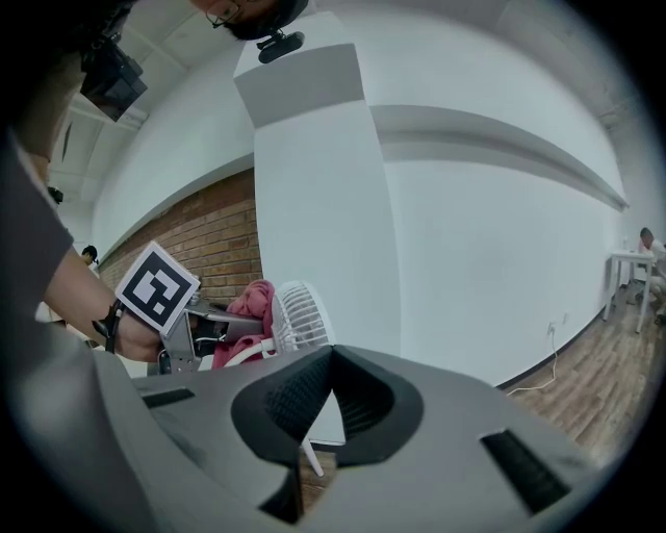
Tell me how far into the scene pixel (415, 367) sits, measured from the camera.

Estimated at 68 millimeters.

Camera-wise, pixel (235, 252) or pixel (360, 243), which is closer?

Going with pixel (360, 243).

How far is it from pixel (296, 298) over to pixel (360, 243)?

My estimate is 291 millimeters.

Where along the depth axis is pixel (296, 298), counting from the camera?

It's about 166 millimeters away.

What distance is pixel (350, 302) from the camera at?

433 millimeters or so.

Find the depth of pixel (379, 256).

It's roughly 409 millimeters from the lens.

